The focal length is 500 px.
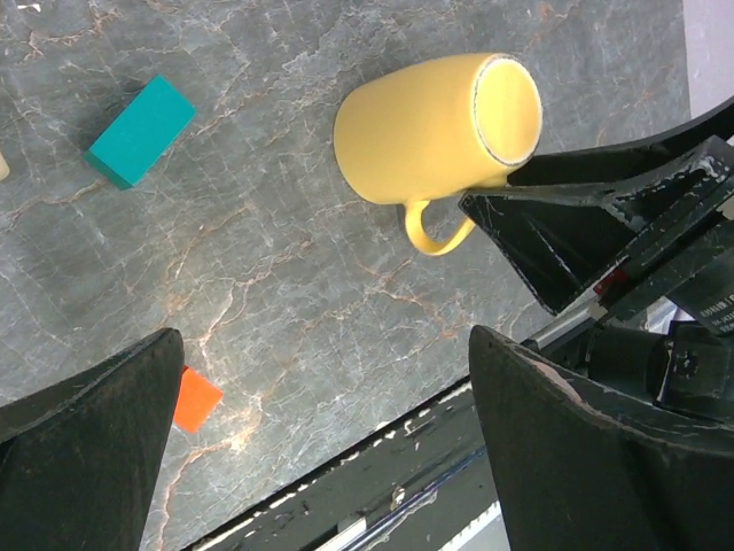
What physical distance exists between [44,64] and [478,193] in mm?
223

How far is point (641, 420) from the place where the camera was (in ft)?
0.27

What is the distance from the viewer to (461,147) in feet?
0.84

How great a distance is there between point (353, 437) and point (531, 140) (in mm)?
217

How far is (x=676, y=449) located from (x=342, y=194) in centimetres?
27.0

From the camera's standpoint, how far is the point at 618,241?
227mm

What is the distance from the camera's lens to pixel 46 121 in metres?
0.22

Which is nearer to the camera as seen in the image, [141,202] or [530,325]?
[141,202]

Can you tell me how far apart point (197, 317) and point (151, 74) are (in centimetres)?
13.0

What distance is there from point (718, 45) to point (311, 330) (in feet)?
1.94

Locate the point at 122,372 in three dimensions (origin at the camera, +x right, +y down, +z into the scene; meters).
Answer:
(-0.054, 0.021, 0.104)

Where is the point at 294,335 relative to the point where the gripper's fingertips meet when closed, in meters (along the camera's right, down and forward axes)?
(-0.032, 0.018, 0.156)

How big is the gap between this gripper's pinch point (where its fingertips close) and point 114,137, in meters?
0.15

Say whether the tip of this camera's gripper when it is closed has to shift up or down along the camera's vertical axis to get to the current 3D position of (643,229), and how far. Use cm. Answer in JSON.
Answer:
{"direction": "up", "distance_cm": 3.8}

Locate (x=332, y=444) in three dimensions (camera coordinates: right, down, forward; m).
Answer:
(-0.024, 0.112, 0.327)

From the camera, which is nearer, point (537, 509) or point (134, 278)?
point (537, 509)

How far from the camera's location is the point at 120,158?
0.713ft

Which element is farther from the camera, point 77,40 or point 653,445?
point 77,40

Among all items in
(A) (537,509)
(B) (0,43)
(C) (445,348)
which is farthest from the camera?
(C) (445,348)

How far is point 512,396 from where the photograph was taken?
11.8 cm

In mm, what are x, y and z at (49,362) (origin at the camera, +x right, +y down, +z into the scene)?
(-152, 42, 226)

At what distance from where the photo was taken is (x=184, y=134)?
0.26 m

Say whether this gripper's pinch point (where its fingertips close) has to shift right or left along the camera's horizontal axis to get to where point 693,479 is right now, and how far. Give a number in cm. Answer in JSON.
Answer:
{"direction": "right", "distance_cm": 5.2}

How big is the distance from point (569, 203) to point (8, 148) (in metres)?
0.26

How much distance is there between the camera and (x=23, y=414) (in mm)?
81

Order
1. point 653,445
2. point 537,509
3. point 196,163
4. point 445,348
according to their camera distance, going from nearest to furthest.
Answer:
point 653,445, point 537,509, point 196,163, point 445,348

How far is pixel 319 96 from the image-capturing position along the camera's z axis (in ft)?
1.00
